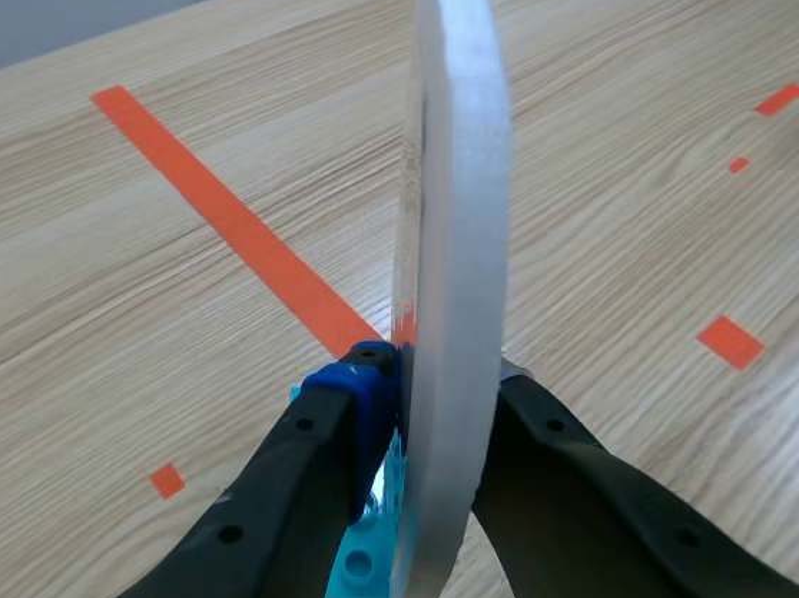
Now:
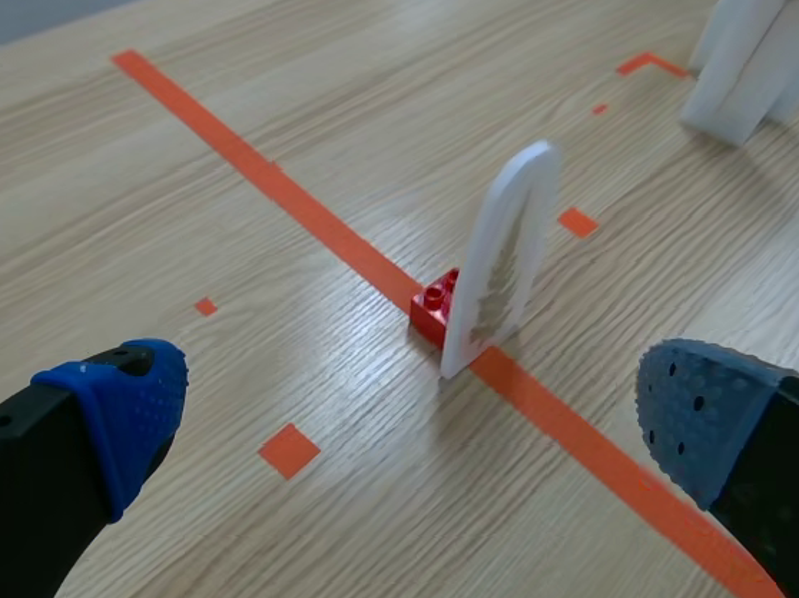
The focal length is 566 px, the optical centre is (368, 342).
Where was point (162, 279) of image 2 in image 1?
[110, 429]
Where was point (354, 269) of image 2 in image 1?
hidden
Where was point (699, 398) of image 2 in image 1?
on the gripper
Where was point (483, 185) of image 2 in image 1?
[584, 279]
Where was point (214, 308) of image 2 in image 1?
[179, 483]
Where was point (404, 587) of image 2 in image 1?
out of view
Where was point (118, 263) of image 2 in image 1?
[50, 400]
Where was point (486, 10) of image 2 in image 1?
[571, 32]
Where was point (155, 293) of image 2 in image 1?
[96, 453]
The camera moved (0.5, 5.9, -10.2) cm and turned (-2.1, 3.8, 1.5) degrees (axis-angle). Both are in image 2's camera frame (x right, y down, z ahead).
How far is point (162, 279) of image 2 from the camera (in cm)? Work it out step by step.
Same point in image 1: (110, 429)
Lens distortion: small
With the camera's turn undone = (110, 429) rotated by (2.1, -3.8, -1.5) degrees = (67, 418)
Shift in y = 418 − 279 = 139 px
Pixels from centre = 418 − 342 = 76 px
Depth = (focal length × move down − pixels from centre × move ahead) ÷ shift = (566 × 5.9 − 76 × (-10.2)) ÷ 139 = (3339.4 − (-775.2)) ÷ 139 = 4114.6 ÷ 139 = 29.6 cm
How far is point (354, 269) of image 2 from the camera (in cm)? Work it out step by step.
Same point in image 1: hidden, so can't triangulate
Depth ≈ 30.5 cm
